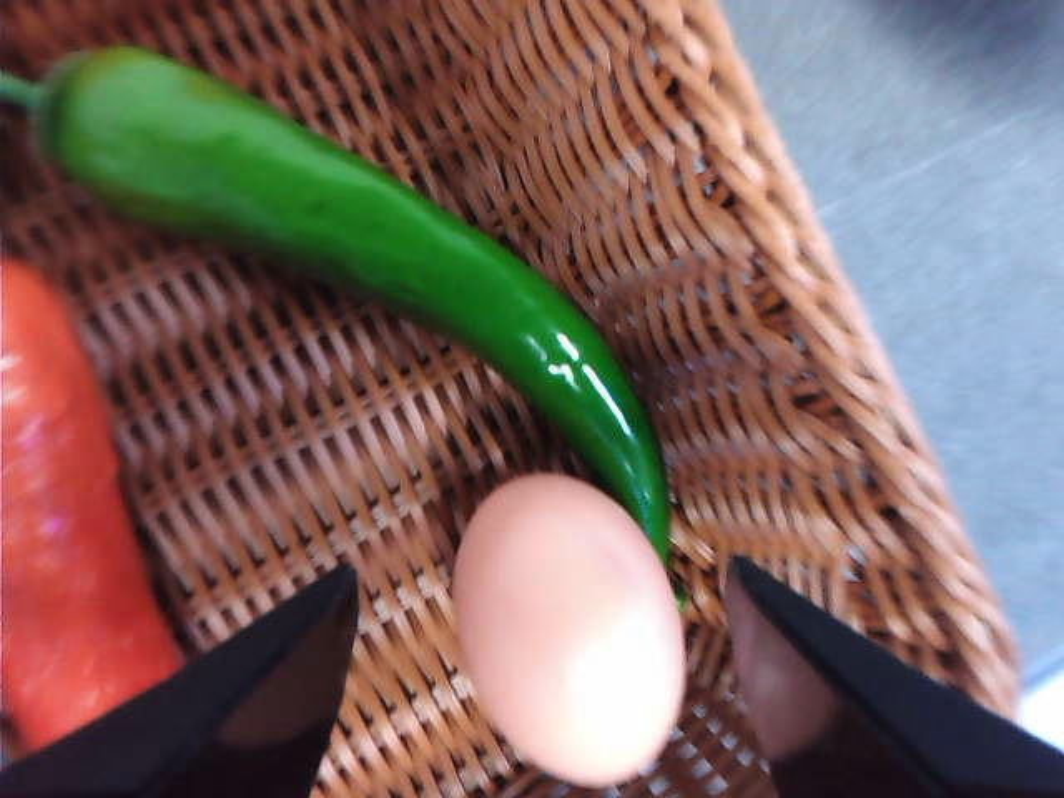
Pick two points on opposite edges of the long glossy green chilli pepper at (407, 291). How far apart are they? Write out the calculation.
Real size: about 13.6 cm
Edges: (56, 65), (660, 454)
Size in the image = sqrt((660 - 56)^2 + (454 - 65)^2) = 718 px
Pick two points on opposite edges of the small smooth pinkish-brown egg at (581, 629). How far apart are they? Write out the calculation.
Real size: about 4.4 cm
Edges: (460, 645), (681, 616)
Size in the image = sqrt((681 - 460)^2 + (645 - 616)^2) = 223 px
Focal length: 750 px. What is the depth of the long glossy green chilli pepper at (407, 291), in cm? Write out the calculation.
Depth = focal length * real size / size in the image = 750 * 13.6 / 718 = 14.2 cm
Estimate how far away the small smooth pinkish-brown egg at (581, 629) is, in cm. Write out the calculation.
Depth = focal length * real size / size in the image = 750 * 4.4 / 223 = 14.8 cm
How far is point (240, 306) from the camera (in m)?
0.165
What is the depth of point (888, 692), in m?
0.084
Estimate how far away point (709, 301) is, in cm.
14.8
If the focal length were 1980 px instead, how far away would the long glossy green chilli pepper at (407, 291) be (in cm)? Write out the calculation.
Depth = focal length * real size / size in the image = 1980 * 13.6 / 718 = 37.5 cm
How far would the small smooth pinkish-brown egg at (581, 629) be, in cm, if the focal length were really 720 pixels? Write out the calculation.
Depth = focal length * real size / size in the image = 720 * 4.4 / 223 = 14.2 cm
